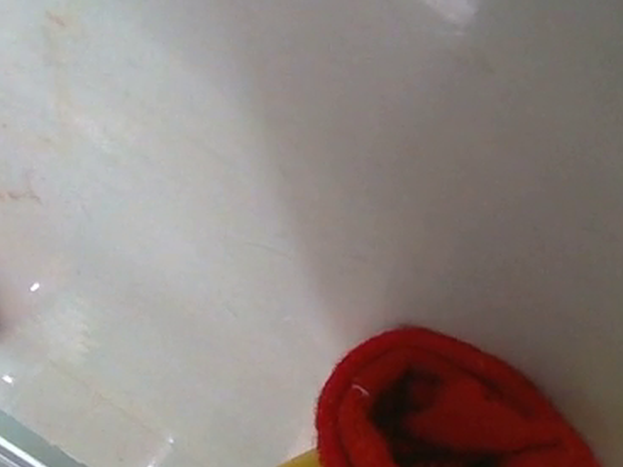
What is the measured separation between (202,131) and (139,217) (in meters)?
0.023

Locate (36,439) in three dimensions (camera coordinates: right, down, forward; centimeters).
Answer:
(-7.7, 5.8, 19.7)

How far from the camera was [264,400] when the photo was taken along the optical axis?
11.4cm

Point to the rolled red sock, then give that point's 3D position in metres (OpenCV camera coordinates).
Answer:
[434,461], at (0.015, 0.028, 0.082)

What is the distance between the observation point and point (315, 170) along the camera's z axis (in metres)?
0.071

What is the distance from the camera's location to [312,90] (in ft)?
0.209

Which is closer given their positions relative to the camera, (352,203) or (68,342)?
(352,203)

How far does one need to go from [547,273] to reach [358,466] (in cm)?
3.0

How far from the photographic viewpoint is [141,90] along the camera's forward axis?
0.247 ft

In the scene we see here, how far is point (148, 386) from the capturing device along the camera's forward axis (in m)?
0.133

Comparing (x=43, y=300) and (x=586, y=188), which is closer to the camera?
(x=586, y=188)

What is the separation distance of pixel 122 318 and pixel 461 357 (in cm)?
6.3

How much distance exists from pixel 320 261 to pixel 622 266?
0.116ft

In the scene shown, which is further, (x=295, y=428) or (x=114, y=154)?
(x=295, y=428)

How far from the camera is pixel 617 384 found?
2.81 inches

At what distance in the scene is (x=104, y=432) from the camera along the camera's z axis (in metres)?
0.166

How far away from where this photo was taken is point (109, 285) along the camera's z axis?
11.1cm

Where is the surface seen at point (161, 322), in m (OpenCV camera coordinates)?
(-0.024, 0.014, 0.112)
